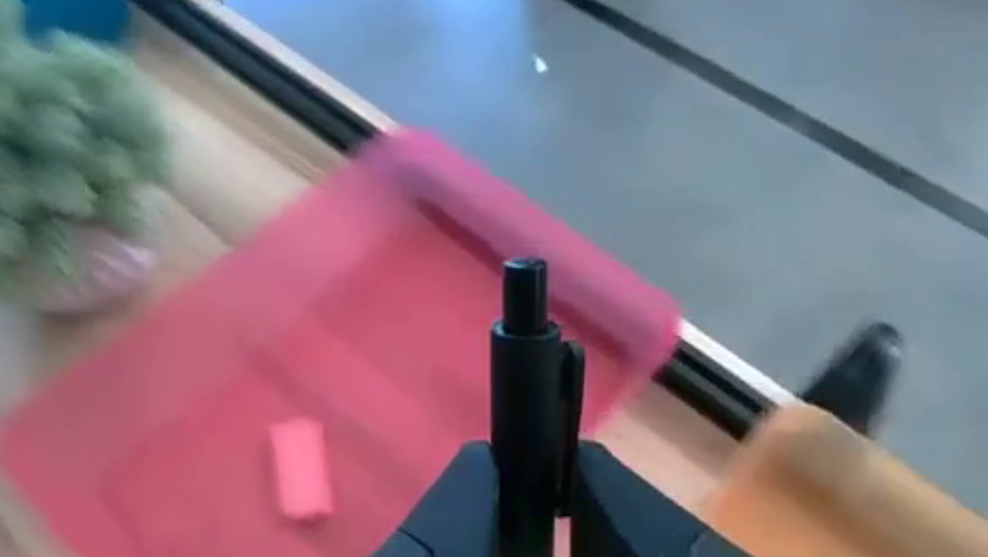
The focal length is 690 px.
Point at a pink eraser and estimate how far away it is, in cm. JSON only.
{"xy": [296, 436], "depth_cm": 35.1}
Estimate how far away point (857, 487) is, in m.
0.316
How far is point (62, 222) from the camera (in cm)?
31.1
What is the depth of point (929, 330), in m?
1.456
